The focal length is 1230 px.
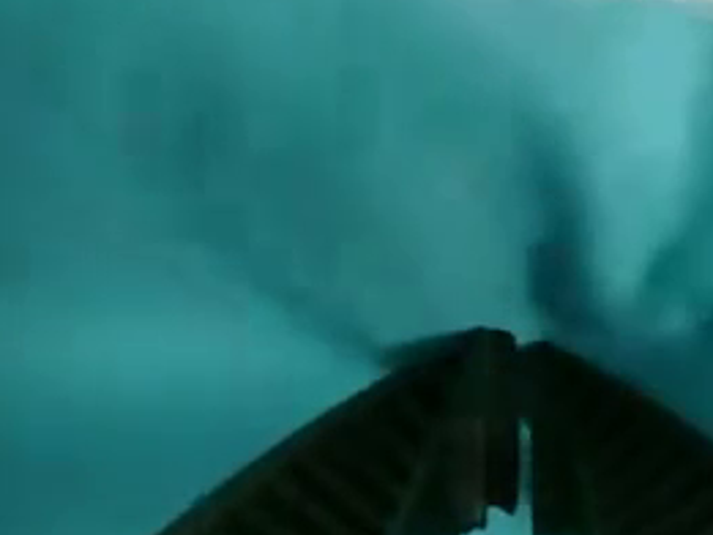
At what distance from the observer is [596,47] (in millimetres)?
114

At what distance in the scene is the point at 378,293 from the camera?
12.9cm

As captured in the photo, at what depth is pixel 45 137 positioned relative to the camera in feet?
0.422

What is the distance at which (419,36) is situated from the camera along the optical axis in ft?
0.388

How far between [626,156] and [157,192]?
1.86 inches

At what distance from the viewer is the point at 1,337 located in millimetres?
136

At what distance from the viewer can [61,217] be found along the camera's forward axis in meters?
0.131

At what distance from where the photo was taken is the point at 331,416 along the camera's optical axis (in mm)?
117

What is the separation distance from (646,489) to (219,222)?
2.02 inches

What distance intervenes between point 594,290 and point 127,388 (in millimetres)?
50

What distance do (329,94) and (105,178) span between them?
0.025 m

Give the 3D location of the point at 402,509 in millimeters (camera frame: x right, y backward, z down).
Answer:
(4, -105, 20)

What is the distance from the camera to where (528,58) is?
0.115 metres

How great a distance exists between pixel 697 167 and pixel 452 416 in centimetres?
3.4

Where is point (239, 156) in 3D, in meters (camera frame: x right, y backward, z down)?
(-0.011, -0.125, -0.011)

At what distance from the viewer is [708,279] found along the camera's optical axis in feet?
0.396

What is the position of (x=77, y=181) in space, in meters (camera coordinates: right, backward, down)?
(-0.027, -0.130, -0.009)
